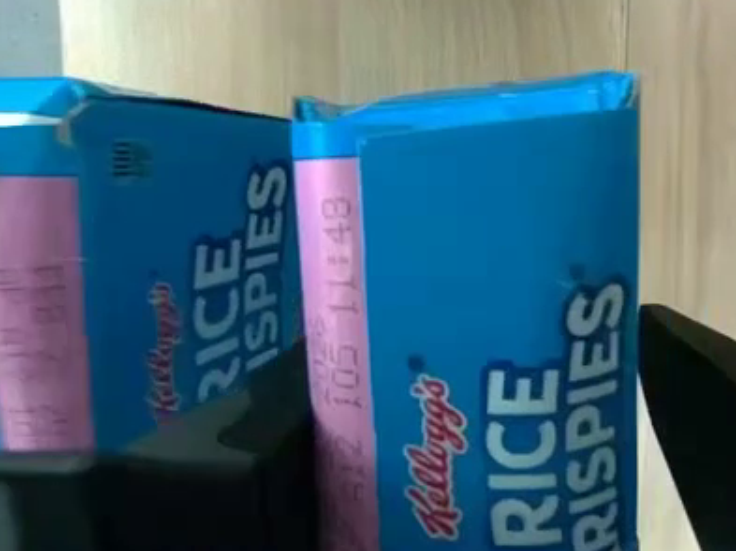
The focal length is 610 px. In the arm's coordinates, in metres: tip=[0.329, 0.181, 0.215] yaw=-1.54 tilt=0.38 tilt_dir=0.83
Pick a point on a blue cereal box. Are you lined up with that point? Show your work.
Blue cereal box: pixel (467, 186)
Spot straight below the gripper: (516, 333)
Gap right in the picture: about 0.005 m, ignoring height (the point only appears left of the landing spot because of the viewpoint)
Gap up in the picture: about 0.028 m
Picture right, in the arm's axes = (cos(yaw), sin(yaw)) = (cos(-1.54), sin(-1.54)) = (0.031, -1.000)
Picture up, in the arm's axes = (-sin(yaw), cos(yaw)) = (1.000, 0.031)
Move = gap right * picture right + gap up * picture up = 0.005 * (0.031, -1.000) + 0.028 * (1.000, 0.031) = (0.028, -0.004) m
Goal = tip + move = (0.329, 0.181) + (0.028, -0.004) = (0.357, 0.177) m
Length of the move = sqrt(0.028^2 + (-0.004)^2) = 0.028 m
Lined up (within 0.02 m)? 0.028 >= 0.02, so no
